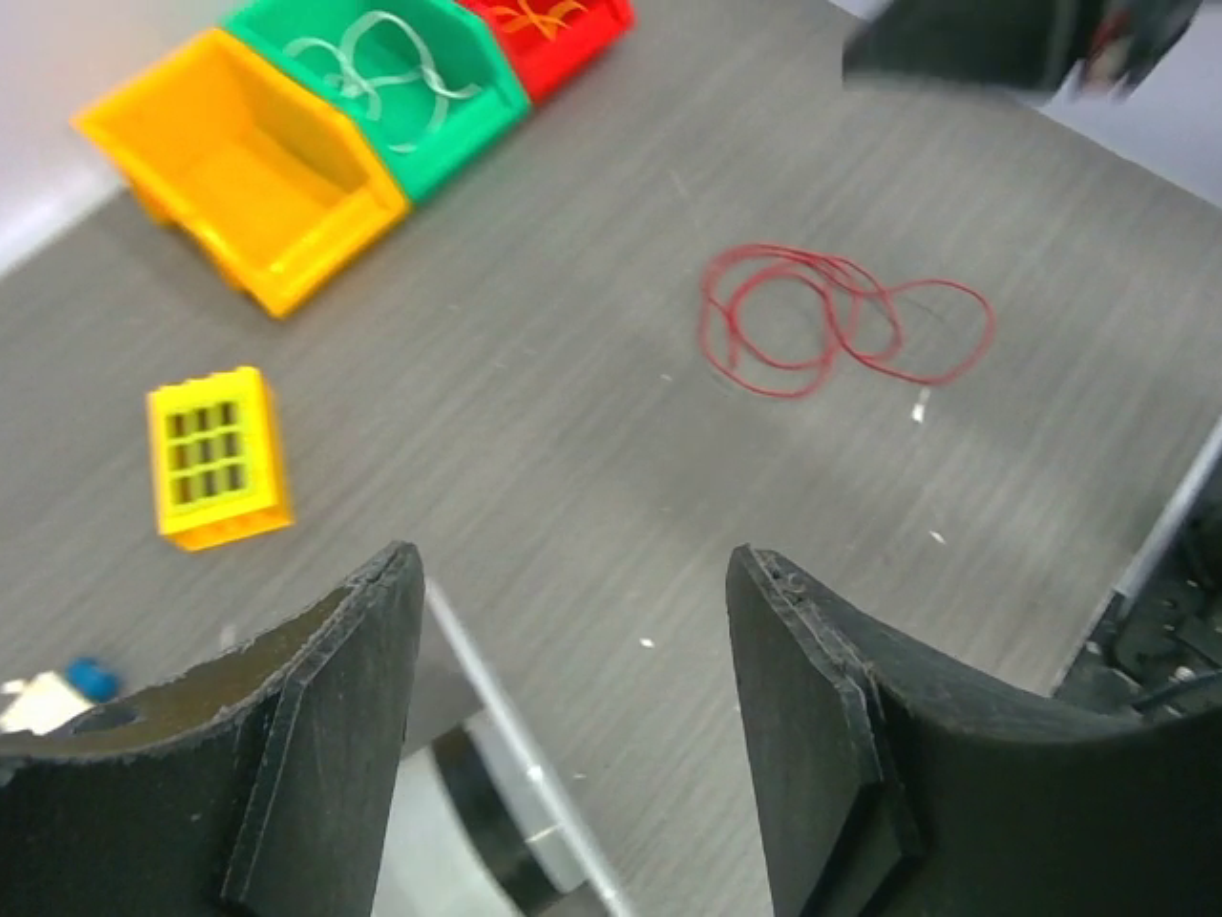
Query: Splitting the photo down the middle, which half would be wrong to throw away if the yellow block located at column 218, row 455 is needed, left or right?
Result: Left
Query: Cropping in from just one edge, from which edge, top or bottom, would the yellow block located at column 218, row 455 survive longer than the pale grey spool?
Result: Bottom
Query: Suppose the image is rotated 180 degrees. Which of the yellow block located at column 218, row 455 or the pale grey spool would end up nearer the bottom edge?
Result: The yellow block
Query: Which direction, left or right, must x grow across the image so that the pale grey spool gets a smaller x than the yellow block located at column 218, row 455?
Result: Left
